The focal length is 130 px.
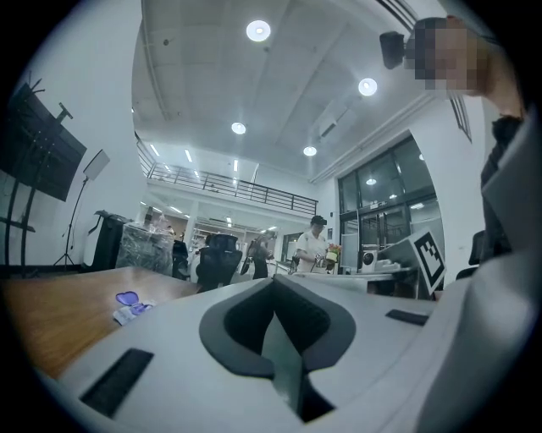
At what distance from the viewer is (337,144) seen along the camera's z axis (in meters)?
4.42

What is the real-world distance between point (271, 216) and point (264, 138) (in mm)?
3322

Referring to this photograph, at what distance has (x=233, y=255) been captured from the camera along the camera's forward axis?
50.56 inches

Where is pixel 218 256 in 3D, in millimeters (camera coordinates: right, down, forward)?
(-524, 409, 1178)

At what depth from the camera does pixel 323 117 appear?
3.36 metres

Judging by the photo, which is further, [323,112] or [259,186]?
[259,186]

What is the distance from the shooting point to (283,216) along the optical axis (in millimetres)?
5238

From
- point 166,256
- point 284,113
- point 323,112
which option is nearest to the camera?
point 166,256

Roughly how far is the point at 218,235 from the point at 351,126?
5.17m

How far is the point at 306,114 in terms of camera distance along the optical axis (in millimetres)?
3756

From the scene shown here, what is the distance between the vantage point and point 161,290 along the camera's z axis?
52.9cm

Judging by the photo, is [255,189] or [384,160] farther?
[255,189]

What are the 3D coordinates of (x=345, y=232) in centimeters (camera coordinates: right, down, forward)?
(296.7, 71.7, 476.7)

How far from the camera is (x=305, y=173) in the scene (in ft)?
20.76

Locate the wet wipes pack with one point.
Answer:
(132, 310)

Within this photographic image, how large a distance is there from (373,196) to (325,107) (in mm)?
3447

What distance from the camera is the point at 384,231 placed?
3.20 m

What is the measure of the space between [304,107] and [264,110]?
1.40 m
